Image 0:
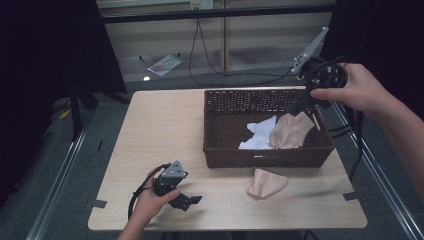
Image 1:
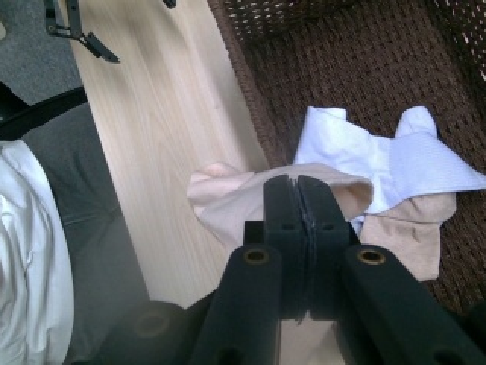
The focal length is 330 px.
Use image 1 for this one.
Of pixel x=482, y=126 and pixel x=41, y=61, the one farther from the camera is pixel x=41, y=61.
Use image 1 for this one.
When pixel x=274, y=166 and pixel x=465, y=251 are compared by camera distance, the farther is pixel x=465, y=251.
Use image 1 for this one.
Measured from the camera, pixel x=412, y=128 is fourteen inches away.
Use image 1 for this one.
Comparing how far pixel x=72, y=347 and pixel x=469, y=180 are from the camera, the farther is pixel x=72, y=347.
